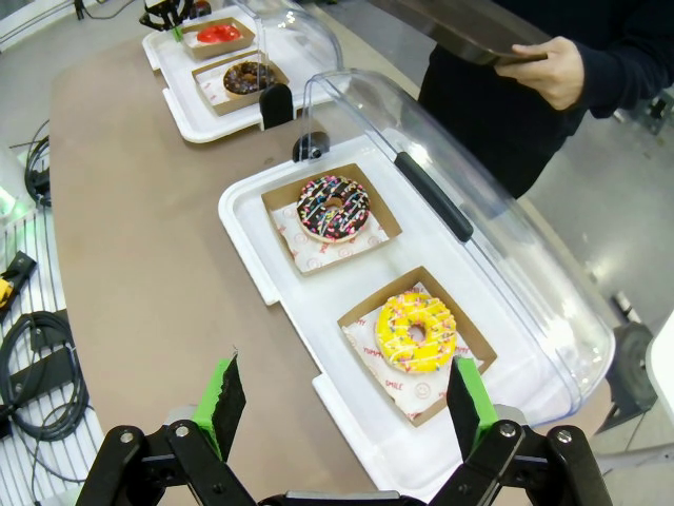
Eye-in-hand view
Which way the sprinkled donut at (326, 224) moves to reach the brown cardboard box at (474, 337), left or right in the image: right.
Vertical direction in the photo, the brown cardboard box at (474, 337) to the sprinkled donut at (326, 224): up.
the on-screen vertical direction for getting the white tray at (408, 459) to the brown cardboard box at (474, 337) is up
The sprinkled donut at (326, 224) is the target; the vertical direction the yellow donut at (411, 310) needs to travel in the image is up.
